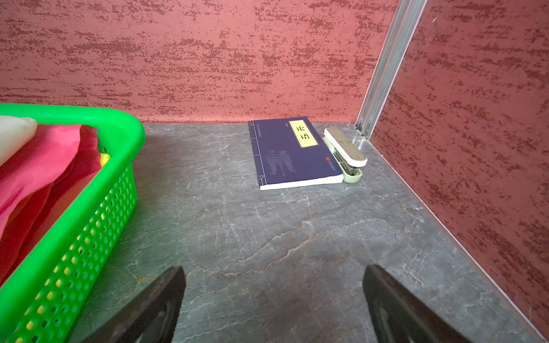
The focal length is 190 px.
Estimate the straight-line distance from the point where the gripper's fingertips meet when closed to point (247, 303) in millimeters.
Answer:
108

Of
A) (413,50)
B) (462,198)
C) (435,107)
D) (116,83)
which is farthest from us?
(116,83)

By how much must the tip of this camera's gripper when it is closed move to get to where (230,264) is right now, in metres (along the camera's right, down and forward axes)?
(-0.043, 0.043, 0.107)

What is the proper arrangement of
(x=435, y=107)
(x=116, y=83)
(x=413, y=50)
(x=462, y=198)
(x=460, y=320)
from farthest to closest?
1. (x=116, y=83)
2. (x=413, y=50)
3. (x=435, y=107)
4. (x=462, y=198)
5. (x=460, y=320)

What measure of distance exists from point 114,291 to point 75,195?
99 mm

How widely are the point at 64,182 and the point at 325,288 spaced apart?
0.279m

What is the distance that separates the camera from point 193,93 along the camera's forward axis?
1.350 ft

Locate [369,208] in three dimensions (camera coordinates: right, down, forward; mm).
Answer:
(138, 52, 270)

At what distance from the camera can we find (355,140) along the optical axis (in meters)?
0.405

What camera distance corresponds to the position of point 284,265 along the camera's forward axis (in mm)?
205

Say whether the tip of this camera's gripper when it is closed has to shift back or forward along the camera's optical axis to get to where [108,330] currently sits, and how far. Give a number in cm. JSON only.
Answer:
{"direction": "back", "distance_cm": 3.6}

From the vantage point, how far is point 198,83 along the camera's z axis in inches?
15.80

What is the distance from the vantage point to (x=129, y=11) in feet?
1.049

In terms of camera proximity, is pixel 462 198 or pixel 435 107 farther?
pixel 435 107

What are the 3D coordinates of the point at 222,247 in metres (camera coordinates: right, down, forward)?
(-0.055, 0.082, 0.215)

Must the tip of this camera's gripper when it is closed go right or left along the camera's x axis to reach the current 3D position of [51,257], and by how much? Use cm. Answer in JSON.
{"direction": "left", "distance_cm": 12.3}

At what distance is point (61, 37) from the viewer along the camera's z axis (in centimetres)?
32.9

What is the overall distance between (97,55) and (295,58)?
0.371 meters

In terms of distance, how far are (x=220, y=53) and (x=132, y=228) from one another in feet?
1.045

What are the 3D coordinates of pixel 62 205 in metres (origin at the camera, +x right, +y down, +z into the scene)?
(-0.201, 0.033, 0.185)

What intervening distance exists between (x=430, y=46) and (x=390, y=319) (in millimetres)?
408

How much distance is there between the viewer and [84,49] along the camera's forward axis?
1.125 ft

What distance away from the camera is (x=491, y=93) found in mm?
244

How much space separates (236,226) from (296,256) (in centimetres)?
7.8

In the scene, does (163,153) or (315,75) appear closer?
(163,153)

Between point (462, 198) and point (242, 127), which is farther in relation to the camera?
point (242, 127)

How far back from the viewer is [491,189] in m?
0.249
